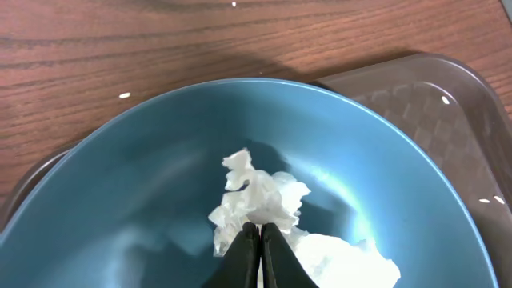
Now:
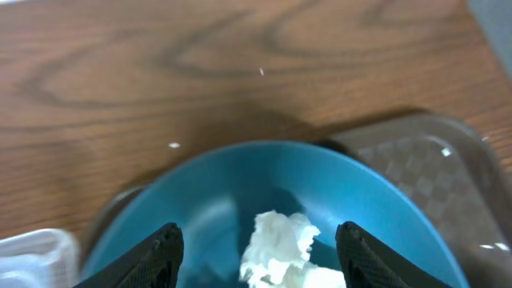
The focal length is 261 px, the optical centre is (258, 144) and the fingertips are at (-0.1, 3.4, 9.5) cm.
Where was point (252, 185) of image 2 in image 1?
[222, 139]
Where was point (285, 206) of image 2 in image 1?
[264, 164]
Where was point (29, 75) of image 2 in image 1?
out of view
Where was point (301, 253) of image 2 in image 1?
[289, 217]
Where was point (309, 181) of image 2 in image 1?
[293, 132]
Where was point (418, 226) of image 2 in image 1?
[428, 173]
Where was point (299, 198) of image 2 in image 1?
[282, 154]
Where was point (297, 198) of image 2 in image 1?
[279, 154]
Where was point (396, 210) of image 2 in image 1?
[402, 155]
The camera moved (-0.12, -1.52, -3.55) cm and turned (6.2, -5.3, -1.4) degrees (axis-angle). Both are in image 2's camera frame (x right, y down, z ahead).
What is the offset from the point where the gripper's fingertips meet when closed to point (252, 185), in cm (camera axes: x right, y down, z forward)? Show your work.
Same point in image 1: (222, 139)
Lens distortion: small
With the camera's turn undone = (222, 139) rotated by (-6.2, 5.3, 1.4) degrees = (246, 167)
Parallax in y = 167 − 185 = -18 px
Pixels from centre = 167 − 144 = 23 px
Depth = (focal length × move down − pixels from centre × move ahead) ÷ parallax = (261 × (-1.52) − 23 × (-3.55)) ÷ (-18) = (-396.72 − (-81.65)) ÷ (-18) = -315.07 ÷ (-18) = 17.5 cm
Right of the camera = (x − centre x) × depth ÷ focal length = (252 − 258) × 17.5 ÷ 261 = -0.4 cm
Down from the camera = (y − centre y) × depth ÷ focal length = (185 − 144) × 17.5 ÷ 261 = 2.7 cm
Offset = (right, down, depth) − fingertips = (-0.4, 2.7, 17.5) − (-0.1, 3.4, 9.5) = (-0.3, -0.7, 8.0) cm
Would the fingertips close on that exact spot? no
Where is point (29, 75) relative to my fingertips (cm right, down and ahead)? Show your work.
Same point in image 1: out of view, so can't triangulate
Depth by eye ≈ 21.8 cm
Right of the camera ≈ -19.4 cm
Down from the camera ≈ -5.8 cm
Offset = (right, down, depth) − fingertips = (-19.4, -5.8, 21.8) − (-0.1, 3.4, 9.5) = (-19.3, -9.2, 12.3) cm
Would the fingertips close on that exact spot? no
